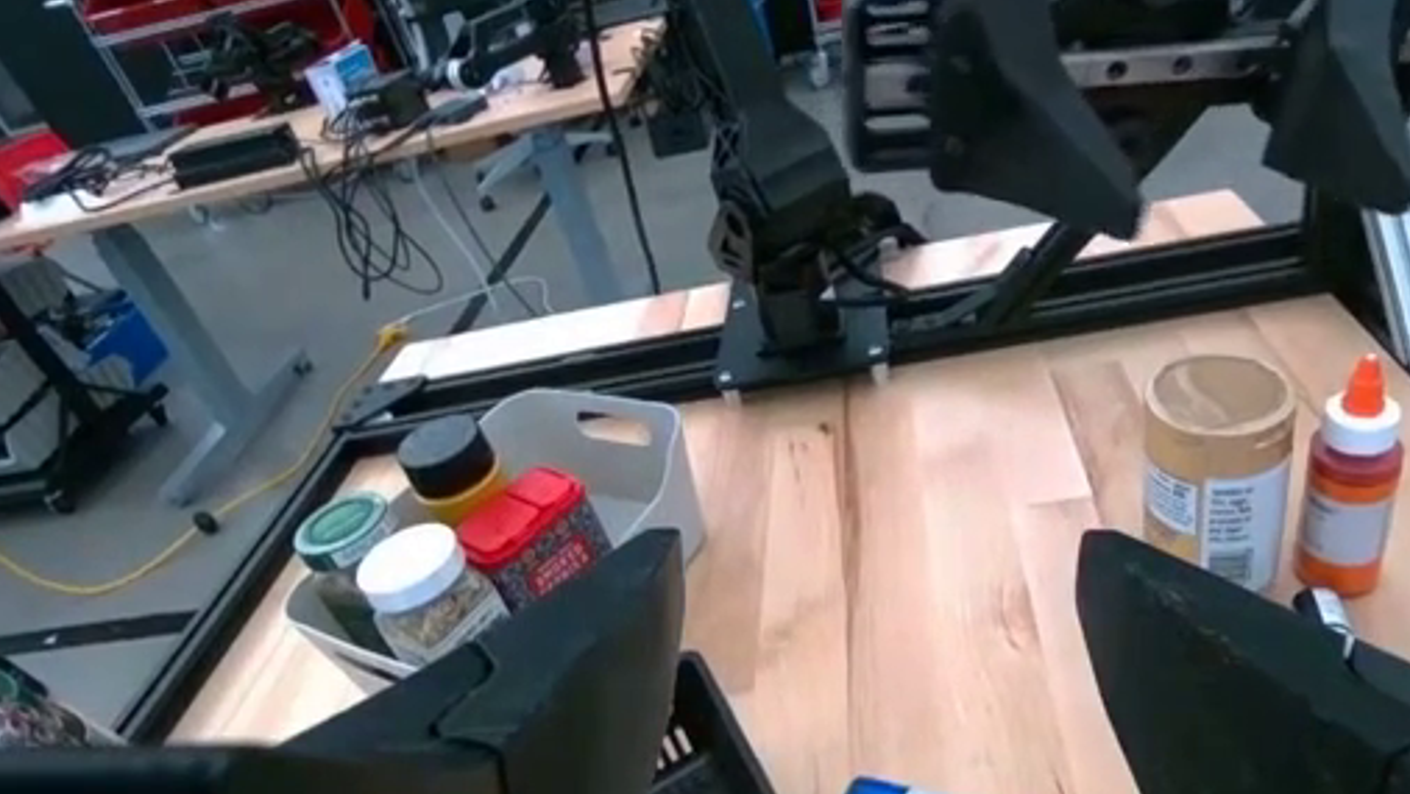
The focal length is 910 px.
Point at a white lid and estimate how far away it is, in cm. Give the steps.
Location: (411, 566)
Opposite edges: (363, 591), (458, 544)
Span in the image = √((458 - 363)² + (591 - 544)²) = 106 px
Physical span ≈ 4.3 cm
Depth = focal length · physical span / span in the image = 910 · 4.3 / 106 = 36.9 cm
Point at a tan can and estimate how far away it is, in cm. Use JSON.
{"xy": [1216, 397], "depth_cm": 37.6}
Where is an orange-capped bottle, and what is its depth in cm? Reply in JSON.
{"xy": [1350, 472], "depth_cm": 37.1}
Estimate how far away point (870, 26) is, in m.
0.257
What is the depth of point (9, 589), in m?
2.259
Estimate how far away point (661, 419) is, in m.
0.529
